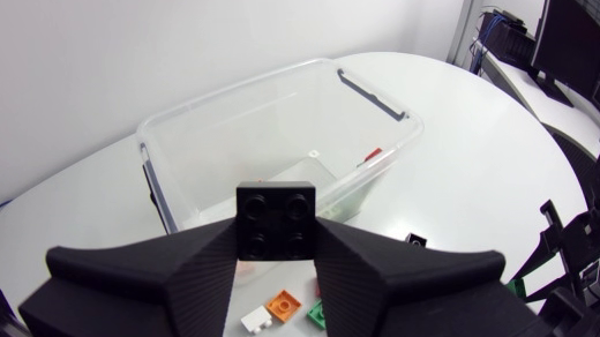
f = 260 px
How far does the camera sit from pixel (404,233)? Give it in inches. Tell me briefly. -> Maybe 14.9 inches.
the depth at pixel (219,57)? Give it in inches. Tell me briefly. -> Estimated at 20.7 inches.
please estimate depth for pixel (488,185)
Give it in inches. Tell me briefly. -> I'd estimate 17.7 inches.
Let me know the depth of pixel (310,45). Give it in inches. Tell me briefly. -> It's about 26.4 inches away.
